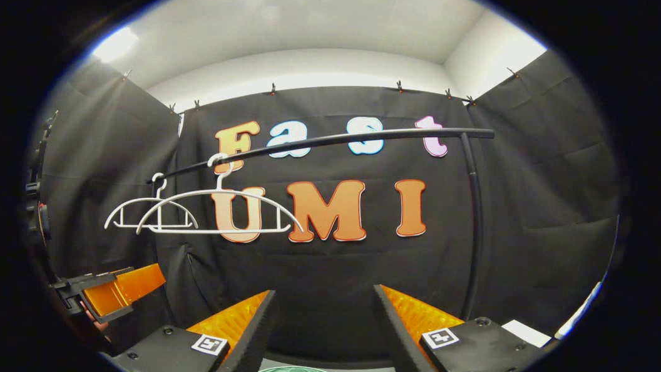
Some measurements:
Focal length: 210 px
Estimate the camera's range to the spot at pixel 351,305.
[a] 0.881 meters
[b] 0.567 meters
[a] 0.881 meters
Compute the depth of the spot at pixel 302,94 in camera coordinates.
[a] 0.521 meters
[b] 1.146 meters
[b] 1.146 meters
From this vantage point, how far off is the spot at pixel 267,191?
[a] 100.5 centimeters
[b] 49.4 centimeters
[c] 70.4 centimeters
[a] 100.5 centimeters
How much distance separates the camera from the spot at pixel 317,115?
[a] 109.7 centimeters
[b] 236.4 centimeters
[a] 109.7 centimeters
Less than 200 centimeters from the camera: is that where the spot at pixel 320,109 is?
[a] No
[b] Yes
[b] Yes
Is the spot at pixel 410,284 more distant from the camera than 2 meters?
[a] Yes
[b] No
[b] No
